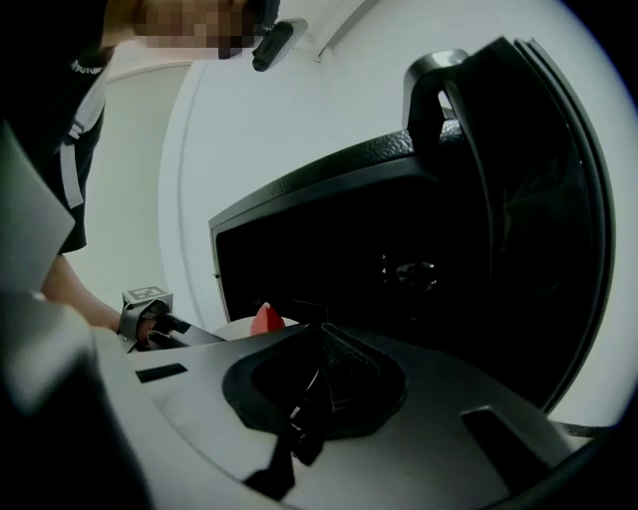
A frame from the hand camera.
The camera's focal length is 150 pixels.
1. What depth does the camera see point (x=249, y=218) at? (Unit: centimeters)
18.2 centimeters
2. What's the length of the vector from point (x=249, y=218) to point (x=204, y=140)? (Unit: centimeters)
78.9 centimeters
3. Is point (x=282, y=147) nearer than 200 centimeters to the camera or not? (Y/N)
Y
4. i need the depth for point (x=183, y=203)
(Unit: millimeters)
517 millimeters
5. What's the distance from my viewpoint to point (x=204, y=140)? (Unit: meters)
0.534 meters
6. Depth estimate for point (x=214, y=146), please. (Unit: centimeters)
56.1 centimeters
